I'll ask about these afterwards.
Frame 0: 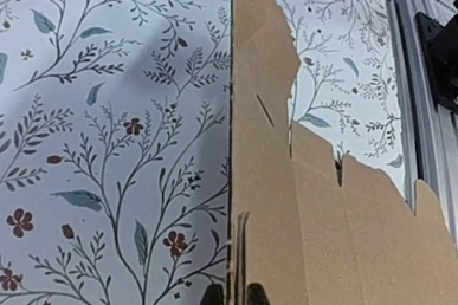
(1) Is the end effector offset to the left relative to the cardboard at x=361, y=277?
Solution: yes
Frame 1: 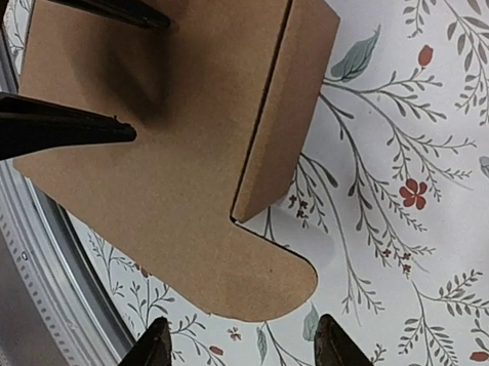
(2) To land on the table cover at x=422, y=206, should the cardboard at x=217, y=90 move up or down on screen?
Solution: down
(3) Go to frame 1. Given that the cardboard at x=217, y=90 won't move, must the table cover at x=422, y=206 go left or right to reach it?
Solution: left
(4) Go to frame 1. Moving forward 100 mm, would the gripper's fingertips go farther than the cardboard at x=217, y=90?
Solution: yes
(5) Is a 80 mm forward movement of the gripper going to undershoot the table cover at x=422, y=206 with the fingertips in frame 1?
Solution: no
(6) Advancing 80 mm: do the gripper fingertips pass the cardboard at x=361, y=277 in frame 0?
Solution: no
